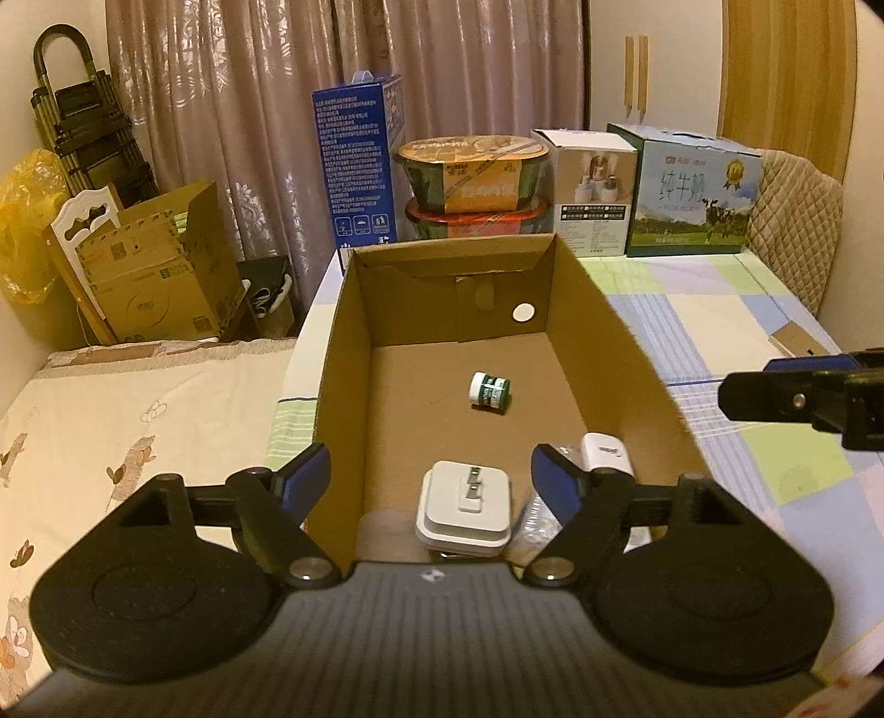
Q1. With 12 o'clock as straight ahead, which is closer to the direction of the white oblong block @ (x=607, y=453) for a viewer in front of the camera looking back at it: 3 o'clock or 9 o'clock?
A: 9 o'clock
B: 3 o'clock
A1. A: 9 o'clock

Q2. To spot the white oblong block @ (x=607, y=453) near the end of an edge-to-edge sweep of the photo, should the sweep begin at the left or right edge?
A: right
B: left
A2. B: left

